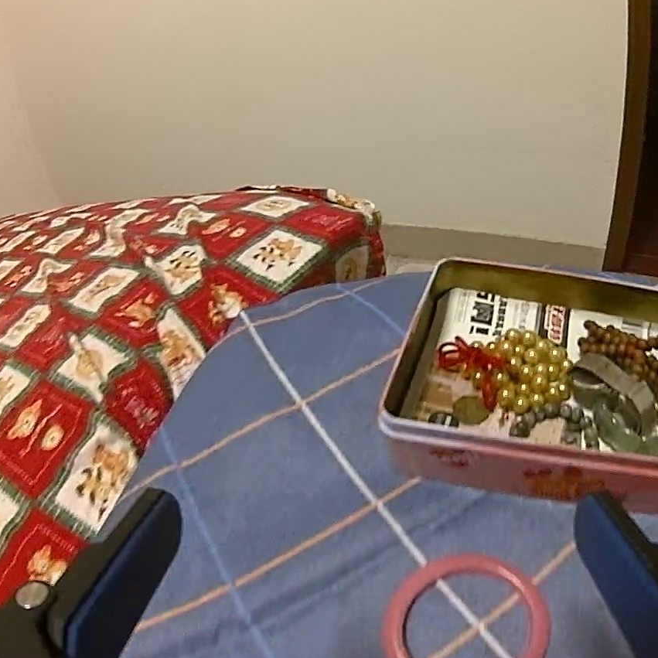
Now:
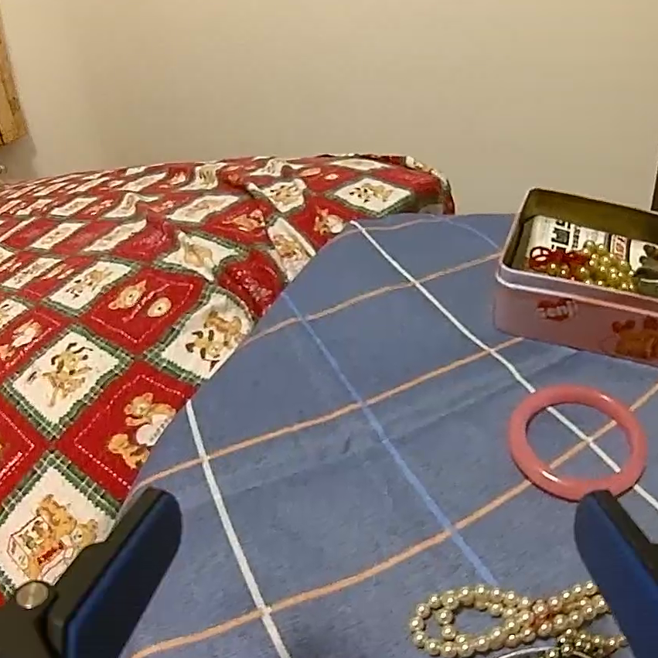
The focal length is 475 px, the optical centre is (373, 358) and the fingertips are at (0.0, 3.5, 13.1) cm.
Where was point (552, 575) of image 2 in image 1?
out of view
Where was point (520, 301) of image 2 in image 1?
[409, 447]
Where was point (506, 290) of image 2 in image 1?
[389, 435]
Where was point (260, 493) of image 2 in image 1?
out of view
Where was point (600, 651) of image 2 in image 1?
out of view
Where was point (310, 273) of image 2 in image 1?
[190, 395]
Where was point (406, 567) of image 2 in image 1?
out of view
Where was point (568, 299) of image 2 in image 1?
[466, 449]
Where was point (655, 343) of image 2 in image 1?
[579, 487]
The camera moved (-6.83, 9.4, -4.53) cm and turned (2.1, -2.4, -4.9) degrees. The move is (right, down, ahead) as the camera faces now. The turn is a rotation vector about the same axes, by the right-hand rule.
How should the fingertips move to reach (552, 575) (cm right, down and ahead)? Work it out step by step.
In image 1: out of view, so can't triangulate
Depth ≈ 17.9 cm
Right of the camera ≈ 7.7 cm
Down from the camera ≈ 9.4 cm
Offset = (right, down, depth) - fingertips = (7.7, 9.4, 17.9) - (0.0, 3.5, 13.1) = (7.7, 5.9, 4.8) cm
Between the fingers? no
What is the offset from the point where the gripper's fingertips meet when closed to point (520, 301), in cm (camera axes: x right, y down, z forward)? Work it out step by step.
In image 1: (409, 447)
Lens distortion: small
With the camera's turn undone = (409, 447) rotated by (-2.1, 2.4, 4.9) degrees = (421, 469)
Shift in y = 469 - 301 = 168 px
Pixels from centre = 469 - 358 = 111 px
Depth = (focal length * move down - pixels from centre * move ahead) / shift = (475 * 9.4 - 111 * (-4.53)) / 168 = (4465 - (-502.83)) / 168 = 4967.83 / 168 = 29.6 cm
Right of the camera ≈ 9.5 cm
Down from the camera ≈ -3.7 cm
Offset = (right, down, depth) - fingertips = (9.5, -3.7, 29.6) - (0.0, 3.5, 13.1) = (9.5, -7.2, 16.5) cm
Between the fingers? no
